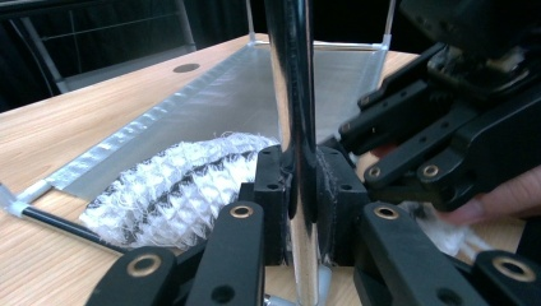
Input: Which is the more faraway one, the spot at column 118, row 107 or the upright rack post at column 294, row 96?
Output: It would be the spot at column 118, row 107.
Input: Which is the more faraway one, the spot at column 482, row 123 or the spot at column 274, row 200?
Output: It would be the spot at column 482, row 123.
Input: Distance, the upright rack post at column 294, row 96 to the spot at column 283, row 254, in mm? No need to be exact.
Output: The distance is about 45 mm.
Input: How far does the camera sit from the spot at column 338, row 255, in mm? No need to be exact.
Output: The depth is 79 mm.
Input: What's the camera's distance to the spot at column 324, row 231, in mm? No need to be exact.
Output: 82 mm.
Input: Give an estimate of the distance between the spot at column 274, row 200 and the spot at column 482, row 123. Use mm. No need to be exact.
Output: Straight line: 82 mm.
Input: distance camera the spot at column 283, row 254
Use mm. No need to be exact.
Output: 80 mm.
